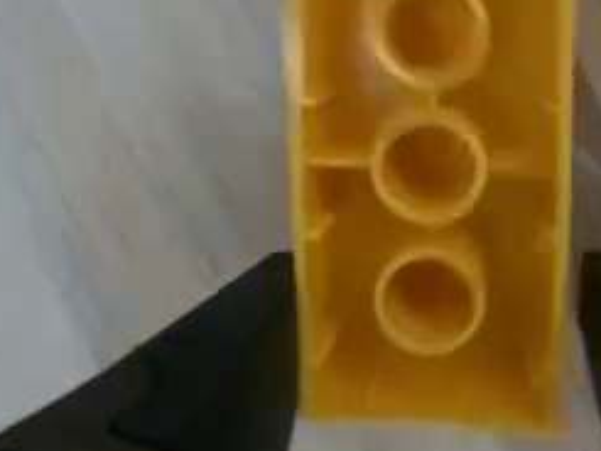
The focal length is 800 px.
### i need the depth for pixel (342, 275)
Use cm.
Somewhere near 9.7 cm.

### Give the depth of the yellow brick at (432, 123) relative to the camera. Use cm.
I'd say 8.7 cm.

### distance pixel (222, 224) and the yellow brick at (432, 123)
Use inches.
About 1.8 in.

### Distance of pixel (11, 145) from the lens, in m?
Roughly 0.127 m.

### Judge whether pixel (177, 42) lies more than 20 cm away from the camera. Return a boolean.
False

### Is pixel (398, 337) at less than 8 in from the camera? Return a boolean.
True

